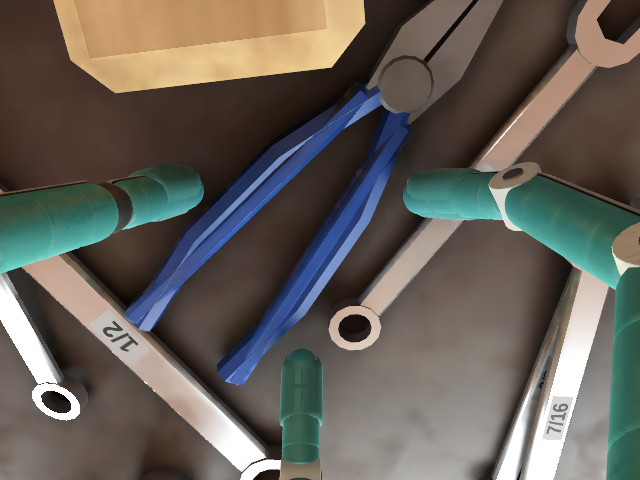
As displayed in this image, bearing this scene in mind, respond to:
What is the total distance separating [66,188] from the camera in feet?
0.374

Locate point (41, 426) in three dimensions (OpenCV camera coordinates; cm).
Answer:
(-11.7, 7.8, 22.0)

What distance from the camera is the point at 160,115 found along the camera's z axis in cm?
17.1

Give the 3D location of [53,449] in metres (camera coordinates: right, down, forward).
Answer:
(-0.115, 0.090, 0.225)

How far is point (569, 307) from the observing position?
0.189m

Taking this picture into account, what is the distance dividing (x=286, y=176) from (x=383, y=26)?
0.182 feet

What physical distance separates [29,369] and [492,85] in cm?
20.4

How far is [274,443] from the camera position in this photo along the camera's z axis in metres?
0.226

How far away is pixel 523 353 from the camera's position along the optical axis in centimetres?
21.0

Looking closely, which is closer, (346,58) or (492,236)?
(346,58)

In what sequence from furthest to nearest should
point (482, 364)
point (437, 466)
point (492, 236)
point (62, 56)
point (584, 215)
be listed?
point (437, 466) → point (482, 364) → point (492, 236) → point (62, 56) → point (584, 215)

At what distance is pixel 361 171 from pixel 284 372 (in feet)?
0.251

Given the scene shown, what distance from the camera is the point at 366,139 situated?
17.6 cm

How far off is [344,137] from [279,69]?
64mm

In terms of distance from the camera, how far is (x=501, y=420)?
224 millimetres

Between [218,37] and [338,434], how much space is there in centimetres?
17.5

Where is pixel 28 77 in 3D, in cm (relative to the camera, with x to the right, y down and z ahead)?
(-9.2, -5.2, 16.6)

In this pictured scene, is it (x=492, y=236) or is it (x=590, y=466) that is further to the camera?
(x=590, y=466)

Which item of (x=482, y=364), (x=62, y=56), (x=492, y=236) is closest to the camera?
(x=62, y=56)

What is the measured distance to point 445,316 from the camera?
0.203m

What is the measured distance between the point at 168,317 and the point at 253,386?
0.045 metres

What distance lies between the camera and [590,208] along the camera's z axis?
102mm

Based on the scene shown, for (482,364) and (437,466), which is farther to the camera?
(437,466)
